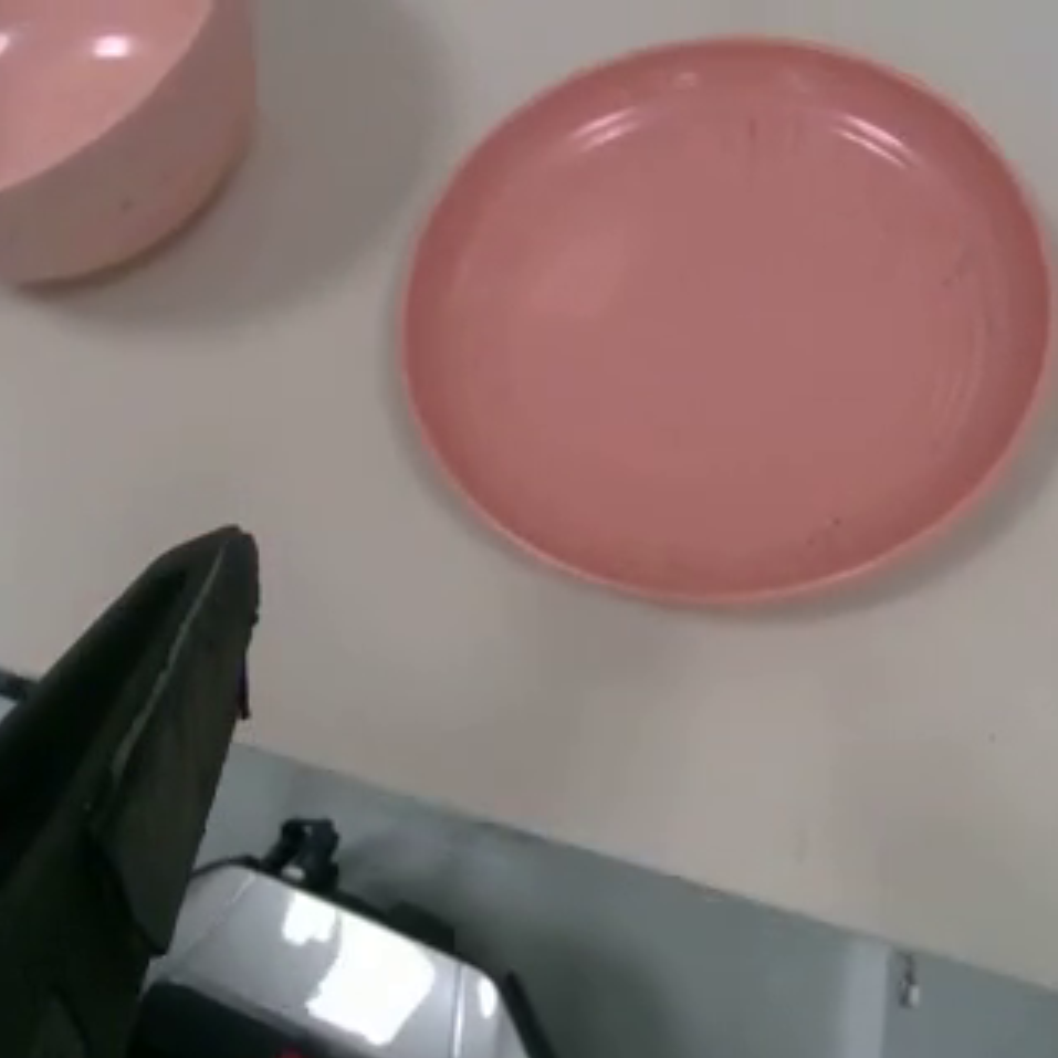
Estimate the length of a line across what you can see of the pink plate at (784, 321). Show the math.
True size: about 18.1 cm
Edges: (406, 321), (1053, 321)
Apparent size = 1053 - 406 = 647 px
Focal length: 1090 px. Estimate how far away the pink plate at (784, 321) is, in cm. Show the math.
Depth = focal length * true size / apparent size = 1090 * 18.1 / 647 = 30.5 cm
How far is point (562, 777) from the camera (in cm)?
28.3
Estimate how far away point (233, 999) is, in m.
1.006
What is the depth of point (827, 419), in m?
0.311
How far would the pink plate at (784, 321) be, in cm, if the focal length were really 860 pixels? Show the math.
Depth = focal length * true size / apparent size = 860 * 18.1 / 647 = 24.1 cm
